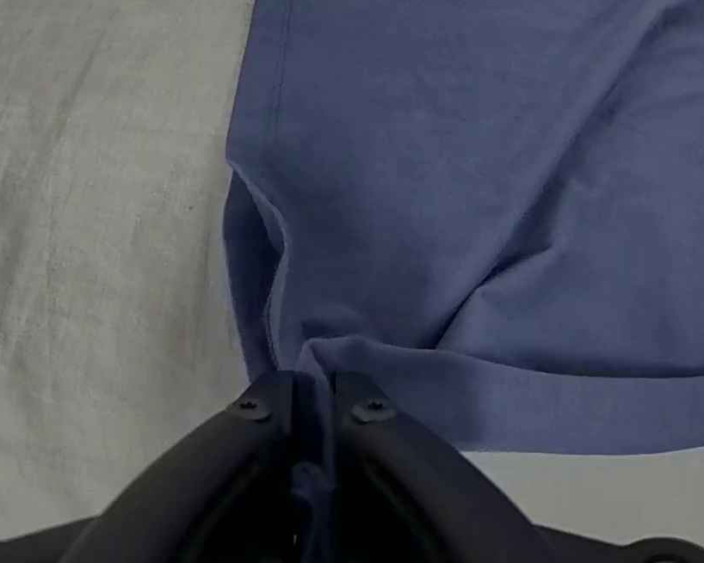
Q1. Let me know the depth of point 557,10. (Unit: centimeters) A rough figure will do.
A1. 25 centimeters.

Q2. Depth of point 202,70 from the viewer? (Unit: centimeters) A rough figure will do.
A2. 20 centimeters.

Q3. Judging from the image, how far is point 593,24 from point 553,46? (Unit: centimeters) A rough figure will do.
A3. 5 centimeters.

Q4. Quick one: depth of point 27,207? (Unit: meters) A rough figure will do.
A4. 0.17 meters.

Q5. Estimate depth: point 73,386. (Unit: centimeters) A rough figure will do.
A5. 15 centimeters.

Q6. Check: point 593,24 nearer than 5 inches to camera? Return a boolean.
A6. False

